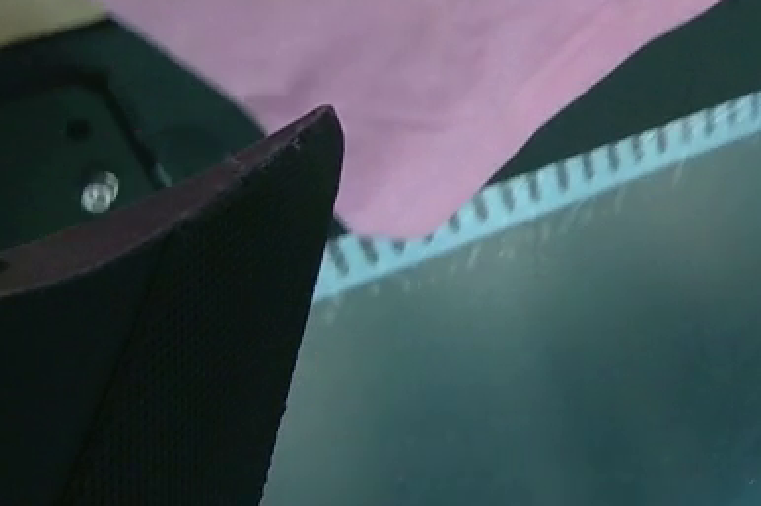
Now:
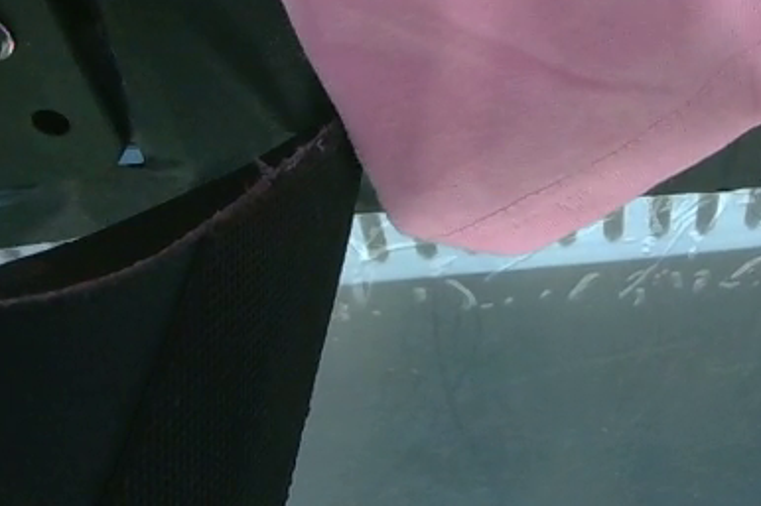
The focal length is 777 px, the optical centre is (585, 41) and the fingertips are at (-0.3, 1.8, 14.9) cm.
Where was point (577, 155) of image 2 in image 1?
[439, 167]
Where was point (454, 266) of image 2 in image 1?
[395, 264]
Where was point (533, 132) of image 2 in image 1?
[412, 161]
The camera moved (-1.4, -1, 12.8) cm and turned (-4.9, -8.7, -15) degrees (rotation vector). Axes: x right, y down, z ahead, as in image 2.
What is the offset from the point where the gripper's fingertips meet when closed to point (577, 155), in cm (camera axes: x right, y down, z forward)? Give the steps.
Same point in image 1: (439, 167)
Lens distortion: small
Without the rotation = (439, 167) rotated by (4.9, 8.7, 15) degrees = (540, 73)
Shift in y = 73 - 155 = -82 px
Pixels from centre = 73 - 41 = 32 px
Depth = (focal length * move down - pixels from centre * move ahead) / shift = (777 * (-1) - 32 * 12.8) / (-82) = (-777 - 409.6) / (-82) = -1186.6 / (-82) = 14.5 cm
Right of the camera = (x - centre x) * depth / focal length = (577 - 585) * 14.5 / 777 = -0.1 cm
Down from the camera = (y - centre y) * depth / focal length = (155 - 41) * 14.5 / 777 = 2.1 cm
Offset = (right, down, depth) - fingertips = (-0.1, 2.1, 14.5) - (-0.3, 1.8, 14.9) = (0.2, 0.3, -0.4) cm
If I closed now, would that point be between the fingertips? yes
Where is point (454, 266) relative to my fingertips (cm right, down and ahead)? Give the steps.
Same point in image 1: (395, 264)
Lens distortion: small
Without the rotation = (395, 264) rotated by (4.9, 8.7, 15) degrees = (478, 150)
Shift in y = 150 - 266 = -116 px
Pixels from centre = 150 - 41 = 109 px
Depth = (focal length * move down - pixels from centre * move ahead) / shift = (777 * (-1) - 109 * 12.8) / (-116) = (-777 - 1395.2) / (-116) = -2172.2 / (-116) = 18.7 cm
Right of the camera = (x - centre x) * depth / focal length = (454 - 585) * 18.7 / 777 = -3.2 cm
Down from the camera = (y - centre y) * depth / focal length = (266 - 41) * 18.7 / 777 = 5.4 cm
Offset = (right, down, depth) - fingertips = (-3.2, 5.4, 18.7) - (-0.3, 1.8, 14.9) = (-2.9, 3.6, 3.8) cm
If I closed now, would that point be between the fingertips? no
